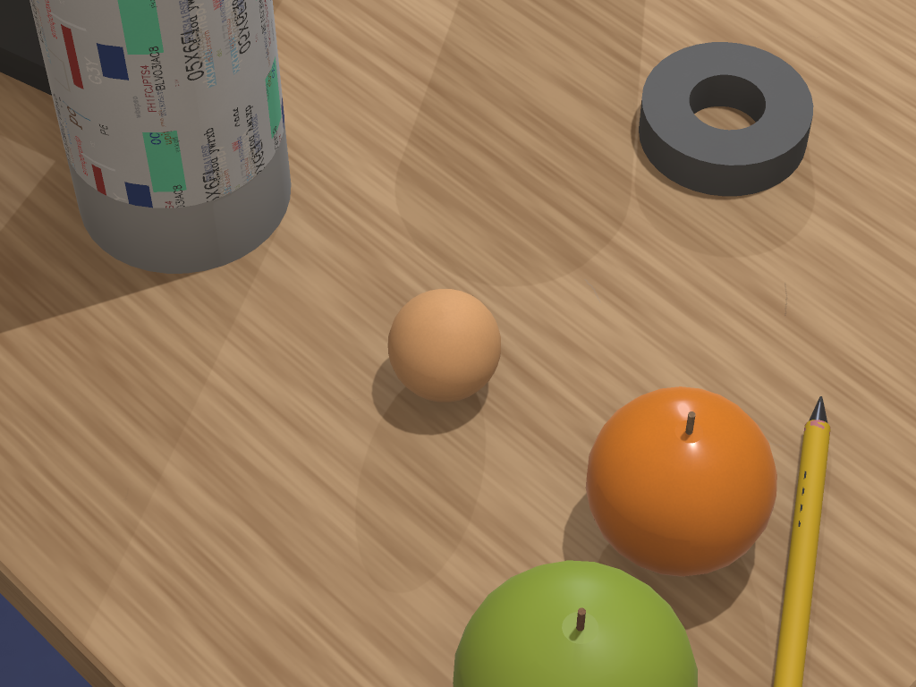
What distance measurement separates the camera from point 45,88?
0.849 m

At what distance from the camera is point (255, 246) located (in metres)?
0.796

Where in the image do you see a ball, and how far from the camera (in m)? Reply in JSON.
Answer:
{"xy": [445, 345], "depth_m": 0.720}

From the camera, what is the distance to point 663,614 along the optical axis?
62.4 centimetres

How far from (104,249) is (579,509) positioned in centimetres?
22.5

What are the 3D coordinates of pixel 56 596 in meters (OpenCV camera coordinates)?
(-0.143, 0.090, 0.700)

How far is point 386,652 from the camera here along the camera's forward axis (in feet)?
2.252

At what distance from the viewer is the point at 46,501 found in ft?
2.377

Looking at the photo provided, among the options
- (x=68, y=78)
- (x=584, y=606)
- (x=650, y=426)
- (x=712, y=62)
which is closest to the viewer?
(x=584, y=606)

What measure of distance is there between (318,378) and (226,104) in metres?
0.111

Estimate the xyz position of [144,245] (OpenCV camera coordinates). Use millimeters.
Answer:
(-124, -39, 778)

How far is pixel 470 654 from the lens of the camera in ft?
2.044

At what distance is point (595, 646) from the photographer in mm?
606

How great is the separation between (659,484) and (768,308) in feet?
0.471

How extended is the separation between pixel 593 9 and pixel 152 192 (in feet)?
0.786

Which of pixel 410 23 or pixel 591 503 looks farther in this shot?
pixel 410 23

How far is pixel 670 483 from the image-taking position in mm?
661

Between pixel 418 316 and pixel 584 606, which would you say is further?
pixel 418 316
